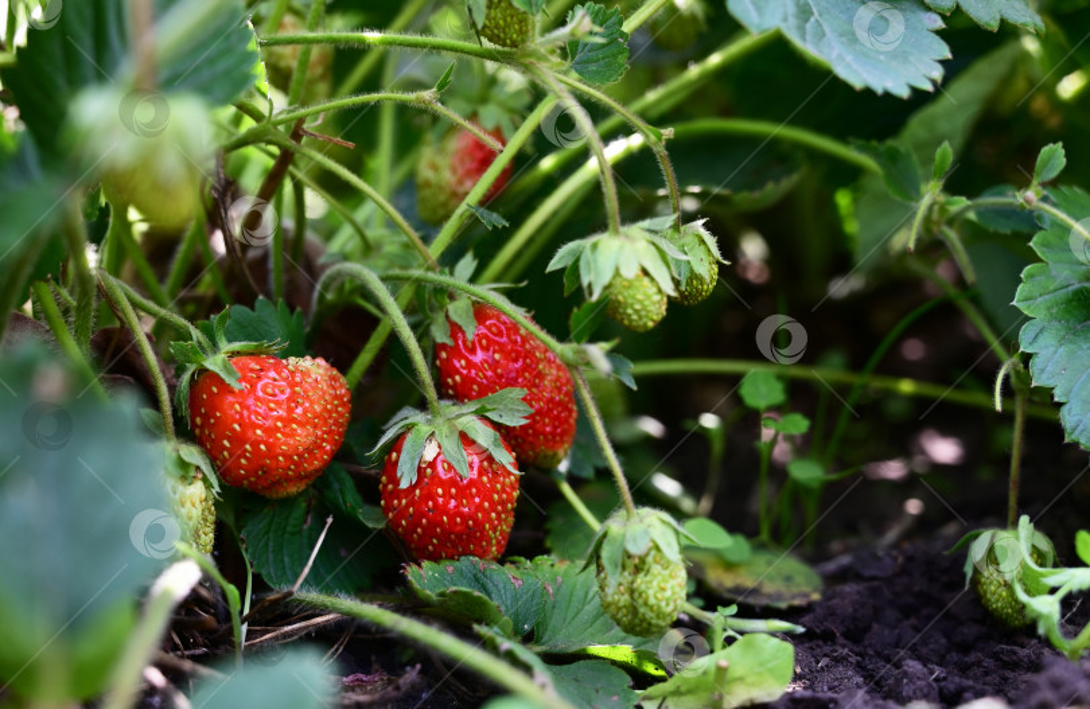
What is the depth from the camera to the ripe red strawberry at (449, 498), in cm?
61.4
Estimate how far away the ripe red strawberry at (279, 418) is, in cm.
60.9
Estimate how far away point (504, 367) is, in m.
0.631
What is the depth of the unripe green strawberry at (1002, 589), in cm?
62.3
